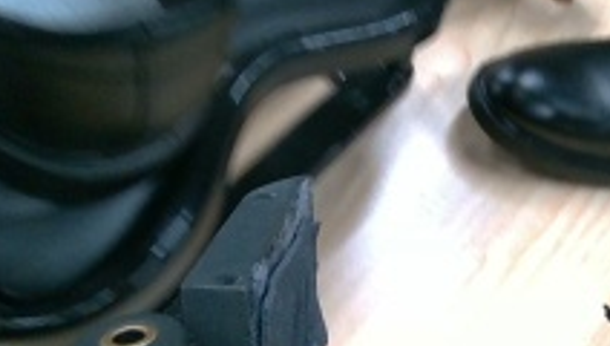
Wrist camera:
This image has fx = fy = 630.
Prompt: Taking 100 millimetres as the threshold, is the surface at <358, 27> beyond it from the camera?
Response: yes

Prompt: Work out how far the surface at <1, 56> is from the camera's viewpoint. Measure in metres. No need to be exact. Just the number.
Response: 0.14

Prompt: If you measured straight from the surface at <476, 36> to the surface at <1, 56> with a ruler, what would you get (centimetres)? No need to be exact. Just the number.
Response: 34

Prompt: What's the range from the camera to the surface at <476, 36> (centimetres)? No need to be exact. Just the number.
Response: 43

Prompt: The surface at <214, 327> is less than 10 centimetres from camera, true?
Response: yes

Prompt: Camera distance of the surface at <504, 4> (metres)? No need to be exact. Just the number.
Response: 0.44

